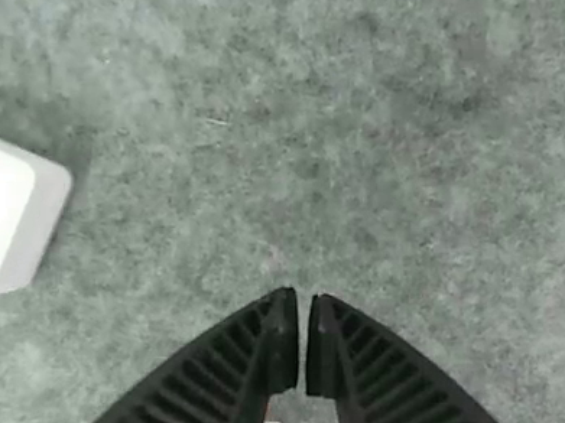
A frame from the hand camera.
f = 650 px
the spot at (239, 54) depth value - 6.0 in
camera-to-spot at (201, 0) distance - 6.0 in
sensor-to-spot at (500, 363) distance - 6.0 in
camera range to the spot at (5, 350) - 6.1 in
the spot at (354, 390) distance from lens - 4.0 in
